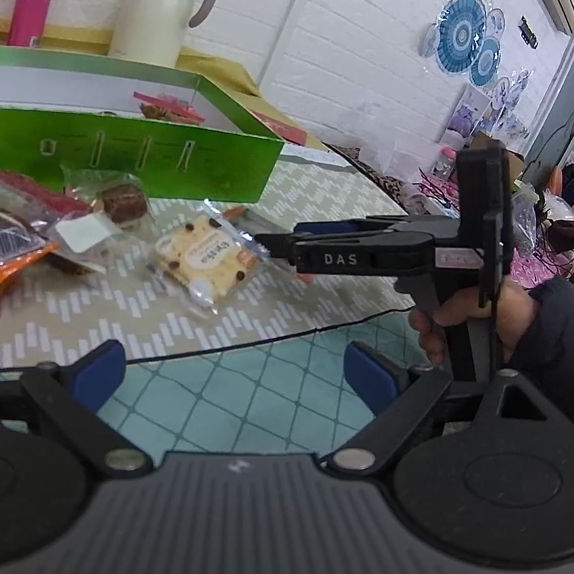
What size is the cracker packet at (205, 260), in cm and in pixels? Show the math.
True size ≈ 5.9 cm
Opposite edges: (172, 229), (235, 289)
Size in pixels = sqrt((235 - 172)^2 + (289 - 229)^2) = 87 px
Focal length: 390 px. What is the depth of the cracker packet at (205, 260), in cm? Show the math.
Depth = focal length * true size / size in pixels = 390 * 5.9 / 87 = 26.4 cm
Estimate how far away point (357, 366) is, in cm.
13.0
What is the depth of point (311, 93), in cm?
95.8
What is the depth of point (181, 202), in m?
0.331
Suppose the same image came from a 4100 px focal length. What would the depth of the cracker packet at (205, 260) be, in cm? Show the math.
Depth = focal length * true size / size in pixels = 4100 * 5.9 / 87 = 278.0 cm
